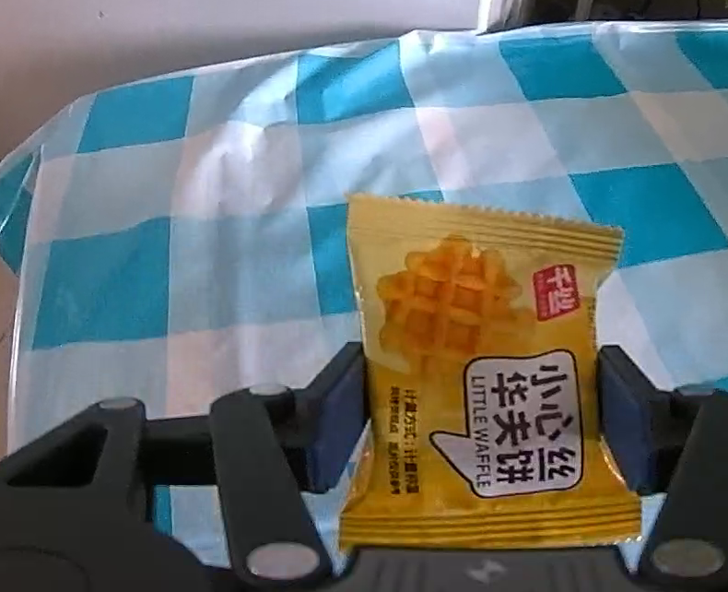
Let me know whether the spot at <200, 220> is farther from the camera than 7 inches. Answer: Yes.
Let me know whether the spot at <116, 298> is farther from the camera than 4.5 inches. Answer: Yes.
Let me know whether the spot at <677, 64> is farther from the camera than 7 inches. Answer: Yes.
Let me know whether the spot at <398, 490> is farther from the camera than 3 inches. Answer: Yes.
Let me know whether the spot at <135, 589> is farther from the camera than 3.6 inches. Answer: No.
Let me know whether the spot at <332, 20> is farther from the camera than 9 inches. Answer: Yes.
